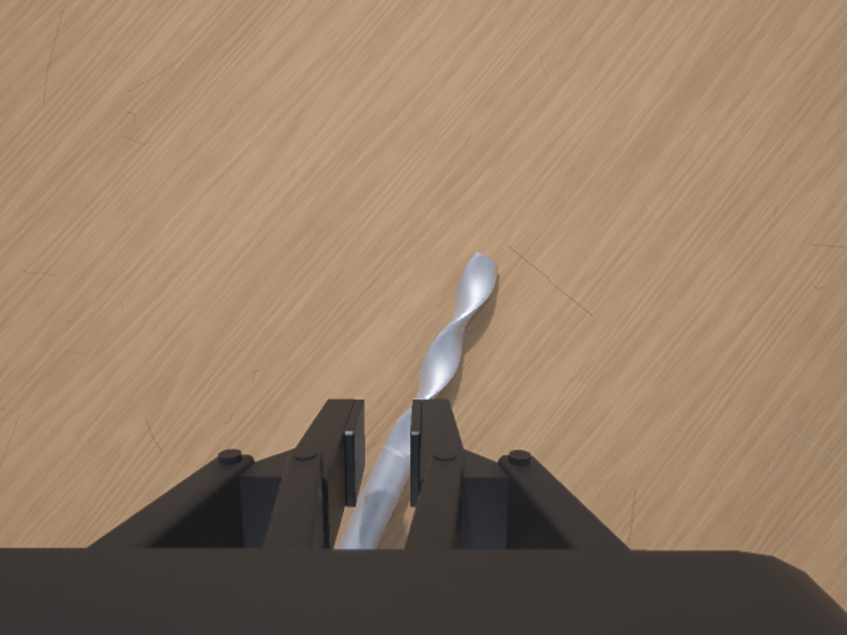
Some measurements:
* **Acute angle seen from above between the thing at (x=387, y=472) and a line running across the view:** 65°
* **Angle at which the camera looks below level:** 83°
